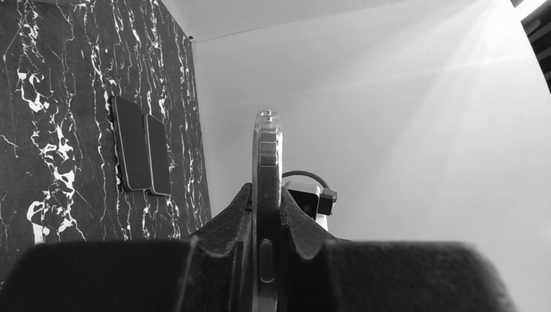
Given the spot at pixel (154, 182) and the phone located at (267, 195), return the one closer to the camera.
The phone located at (267, 195).

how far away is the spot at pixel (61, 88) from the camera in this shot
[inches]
12.7 inches.

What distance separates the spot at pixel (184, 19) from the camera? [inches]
31.3 inches.

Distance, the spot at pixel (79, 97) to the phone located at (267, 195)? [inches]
13.9 inches.

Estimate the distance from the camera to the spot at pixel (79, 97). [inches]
13.8 inches.

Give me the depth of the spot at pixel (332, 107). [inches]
32.4 inches.

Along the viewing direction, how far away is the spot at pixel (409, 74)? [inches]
31.5 inches.

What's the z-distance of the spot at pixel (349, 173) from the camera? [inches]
31.2 inches.

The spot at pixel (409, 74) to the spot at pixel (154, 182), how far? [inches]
28.9 inches.

